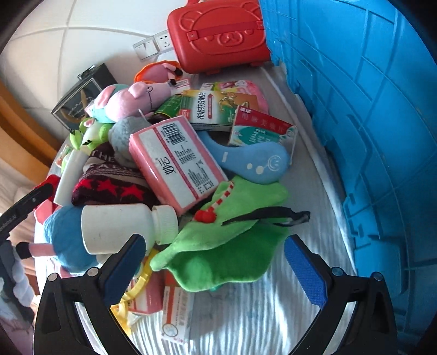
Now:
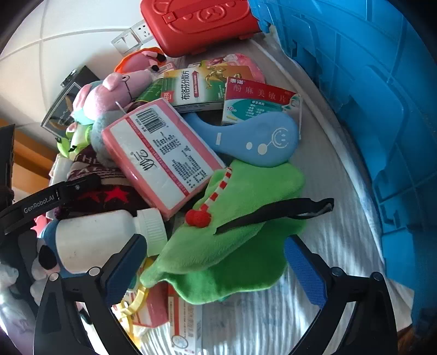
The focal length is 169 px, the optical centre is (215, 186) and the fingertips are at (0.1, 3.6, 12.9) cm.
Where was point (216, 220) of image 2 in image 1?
[220, 218]
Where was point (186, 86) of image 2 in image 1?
[202, 107]
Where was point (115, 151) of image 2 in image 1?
[141, 154]
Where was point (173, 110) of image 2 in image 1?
[191, 128]
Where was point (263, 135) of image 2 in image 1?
[261, 159]
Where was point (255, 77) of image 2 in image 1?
[260, 106]
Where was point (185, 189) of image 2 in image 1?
[196, 193]
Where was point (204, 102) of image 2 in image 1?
[216, 124]
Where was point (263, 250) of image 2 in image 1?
[251, 249]
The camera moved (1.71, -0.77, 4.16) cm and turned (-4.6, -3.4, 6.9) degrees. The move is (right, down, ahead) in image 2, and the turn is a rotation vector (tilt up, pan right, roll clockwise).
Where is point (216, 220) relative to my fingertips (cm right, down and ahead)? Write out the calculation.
Match in image 1: (220, 218)
Lens distortion: small
Corrected for the turn = (220, 218) rotated by (4.6, 3.4, -6.9) degrees = (233, 203)
Disparity in x = 233 - 216 = 17 px
Pixels from centre = 233 - 215 = 18 px
Depth = (focal length × move right - pixels from centre × move ahead) / disparity = (169 × 1.71 - 18 × 4.16) / 17 = (288.99 - 74.88) / 17 = 214.11 / 17 = 12.6 cm
Right of the camera = (x - centre x) × depth / focal length = (216 - 215) × 12.6 / 169 = 0.1 cm
Down from the camera = (y - centre y) × depth / focal length = (220 - 186) × 12.6 / 169 = 2.5 cm
Offset = (right, down, depth) - fingertips = (0.1, 2.5, 12.6) - (0.1, 3.6, 12.9) = (0.0, -1.1, -0.3) cm
Between the fingers? maybe
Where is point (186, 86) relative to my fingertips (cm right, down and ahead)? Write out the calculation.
Match in image 1: (202, 107)
Lens distortion: too large to triangulate
Depth ≈ 20.7 cm
Right of the camera ≈ -4.1 cm
Down from the camera ≈ -14.2 cm
Offset = (right, down, depth) - fingertips = (-4.1, -14.2, 20.7) - (0.1, 3.6, 12.9) = (-4.2, -17.8, 7.8) cm
Between the fingers? no
